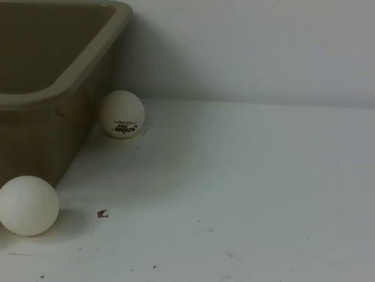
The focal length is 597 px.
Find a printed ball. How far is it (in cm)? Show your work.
Pixel: (123, 114)
Edge pixels: (122, 90), (122, 139)
Span in the image = 139 - 90 = 49 px
Actual span ~ 4.1 cm
Depth = focal length * actual span / span in the image = 597 * 4.1 / 49 = 50.0 cm
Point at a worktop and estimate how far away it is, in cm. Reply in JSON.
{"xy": [364, 250], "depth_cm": 39.2}
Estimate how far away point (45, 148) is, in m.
0.423
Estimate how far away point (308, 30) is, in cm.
55.0
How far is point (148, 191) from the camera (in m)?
0.455
